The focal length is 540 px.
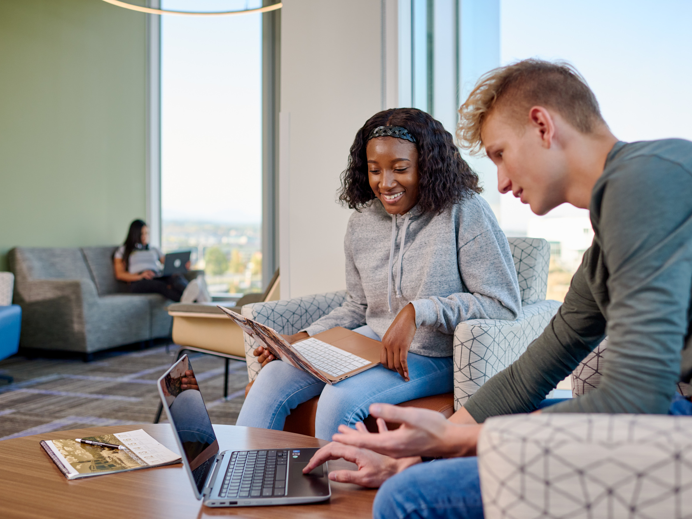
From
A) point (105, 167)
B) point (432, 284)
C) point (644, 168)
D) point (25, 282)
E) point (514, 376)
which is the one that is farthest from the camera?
point (105, 167)

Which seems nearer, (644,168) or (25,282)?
(644,168)

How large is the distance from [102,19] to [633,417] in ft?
20.1

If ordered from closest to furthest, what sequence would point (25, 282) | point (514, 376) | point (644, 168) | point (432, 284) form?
point (644, 168), point (514, 376), point (432, 284), point (25, 282)

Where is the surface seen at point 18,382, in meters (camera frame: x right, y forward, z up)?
(-2.05, 3.43, -0.77)

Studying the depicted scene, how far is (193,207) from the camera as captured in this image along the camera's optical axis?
19.1ft

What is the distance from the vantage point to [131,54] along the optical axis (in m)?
5.78

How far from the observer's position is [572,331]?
954 mm

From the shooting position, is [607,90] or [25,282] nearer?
[607,90]

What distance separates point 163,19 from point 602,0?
196 inches

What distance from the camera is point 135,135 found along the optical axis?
5819 mm

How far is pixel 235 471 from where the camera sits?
940mm

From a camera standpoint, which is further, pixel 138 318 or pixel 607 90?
pixel 138 318

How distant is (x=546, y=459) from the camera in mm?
527

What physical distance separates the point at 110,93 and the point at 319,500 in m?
5.64

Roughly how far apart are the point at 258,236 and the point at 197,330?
125 inches

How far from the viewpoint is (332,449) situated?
927 millimetres

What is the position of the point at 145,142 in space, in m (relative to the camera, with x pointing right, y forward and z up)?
(-2.18, 5.94, 1.27)

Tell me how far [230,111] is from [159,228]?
1500mm

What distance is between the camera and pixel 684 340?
771 mm

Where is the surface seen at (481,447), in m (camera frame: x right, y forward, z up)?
(0.14, 0.56, -0.19)

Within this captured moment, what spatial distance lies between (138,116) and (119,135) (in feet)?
1.18

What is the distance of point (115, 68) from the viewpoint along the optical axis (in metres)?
5.59
